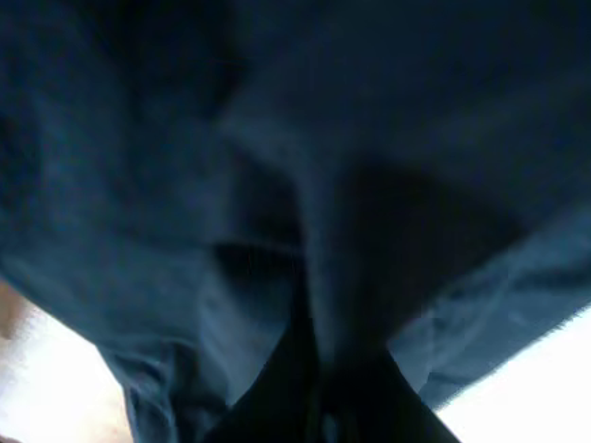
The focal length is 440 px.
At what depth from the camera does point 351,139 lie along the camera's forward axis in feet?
0.402

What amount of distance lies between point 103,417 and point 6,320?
3.30 inches

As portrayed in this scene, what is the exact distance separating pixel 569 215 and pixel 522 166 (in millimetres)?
18

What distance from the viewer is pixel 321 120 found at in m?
0.122

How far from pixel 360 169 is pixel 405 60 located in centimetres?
3.2

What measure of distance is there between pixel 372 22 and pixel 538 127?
0.049 metres

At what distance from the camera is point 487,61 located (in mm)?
101

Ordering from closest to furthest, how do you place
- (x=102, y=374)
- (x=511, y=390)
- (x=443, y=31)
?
(x=443, y=31) < (x=511, y=390) < (x=102, y=374)

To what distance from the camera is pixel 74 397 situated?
0.291 meters

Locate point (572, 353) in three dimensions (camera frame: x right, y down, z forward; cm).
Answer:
(8.7, 4.2, 13.2)

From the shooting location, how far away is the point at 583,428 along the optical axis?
5.61 inches

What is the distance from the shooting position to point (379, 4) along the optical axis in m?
0.103

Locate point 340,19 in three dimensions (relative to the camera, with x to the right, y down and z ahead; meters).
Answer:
(0.011, -0.050, 0.108)

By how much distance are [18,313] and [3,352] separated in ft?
0.192

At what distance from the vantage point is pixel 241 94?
12.7cm

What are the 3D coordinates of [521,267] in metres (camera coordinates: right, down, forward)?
(0.066, 0.013, 0.124)

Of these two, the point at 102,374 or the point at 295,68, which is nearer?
the point at 295,68

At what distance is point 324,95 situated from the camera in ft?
0.391

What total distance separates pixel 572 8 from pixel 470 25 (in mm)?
21

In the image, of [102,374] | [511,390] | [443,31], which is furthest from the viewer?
[102,374]

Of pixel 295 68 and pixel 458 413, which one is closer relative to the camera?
pixel 295 68

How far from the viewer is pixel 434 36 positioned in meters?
0.102
